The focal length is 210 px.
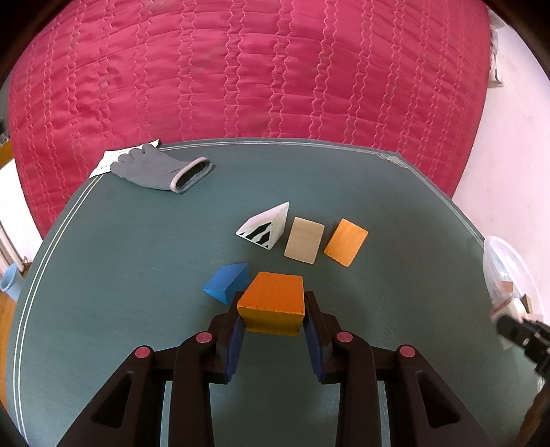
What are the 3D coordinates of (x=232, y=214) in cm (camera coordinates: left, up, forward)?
(5.1, 3.2, 23.9)

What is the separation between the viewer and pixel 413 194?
34.2 centimetres

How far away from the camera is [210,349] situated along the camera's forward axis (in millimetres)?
75

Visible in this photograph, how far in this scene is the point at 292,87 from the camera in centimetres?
37.9

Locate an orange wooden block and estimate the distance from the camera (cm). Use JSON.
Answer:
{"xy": [273, 303], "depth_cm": 9.7}

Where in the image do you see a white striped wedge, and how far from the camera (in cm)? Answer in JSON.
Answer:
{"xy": [266, 229], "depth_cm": 18.9}

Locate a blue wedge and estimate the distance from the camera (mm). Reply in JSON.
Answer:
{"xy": [229, 279], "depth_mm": 153}

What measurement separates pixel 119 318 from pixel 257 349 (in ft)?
0.388

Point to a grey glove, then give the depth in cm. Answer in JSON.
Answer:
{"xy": [158, 170], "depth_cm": 27.0}

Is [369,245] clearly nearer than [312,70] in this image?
Yes

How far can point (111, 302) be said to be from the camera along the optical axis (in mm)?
141

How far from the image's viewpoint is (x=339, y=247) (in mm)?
204

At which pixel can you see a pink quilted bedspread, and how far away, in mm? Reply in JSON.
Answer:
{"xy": [258, 69], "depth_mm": 336}

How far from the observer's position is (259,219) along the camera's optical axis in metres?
0.199

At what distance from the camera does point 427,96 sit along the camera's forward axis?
1.324ft

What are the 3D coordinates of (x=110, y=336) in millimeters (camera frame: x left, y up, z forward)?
(135, -76, 120)

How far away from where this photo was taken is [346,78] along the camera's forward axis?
37.3cm

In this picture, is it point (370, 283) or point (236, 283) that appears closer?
point (236, 283)

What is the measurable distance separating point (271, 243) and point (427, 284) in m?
0.182

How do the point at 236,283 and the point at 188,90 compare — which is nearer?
the point at 236,283

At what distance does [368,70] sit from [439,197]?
0.350 m

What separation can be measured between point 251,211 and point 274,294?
156mm

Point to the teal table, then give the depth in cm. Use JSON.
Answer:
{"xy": [120, 292], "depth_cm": 14.9}
